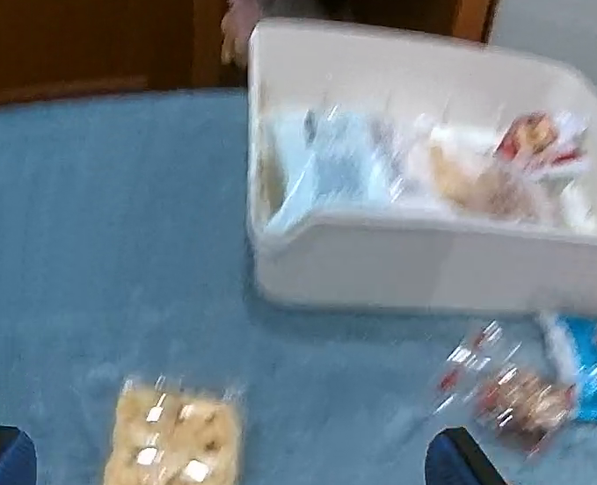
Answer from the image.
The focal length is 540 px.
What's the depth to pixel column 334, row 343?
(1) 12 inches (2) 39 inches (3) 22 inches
1
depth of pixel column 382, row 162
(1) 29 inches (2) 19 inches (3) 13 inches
3
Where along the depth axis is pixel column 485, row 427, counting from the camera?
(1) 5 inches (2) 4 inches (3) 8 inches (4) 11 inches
4
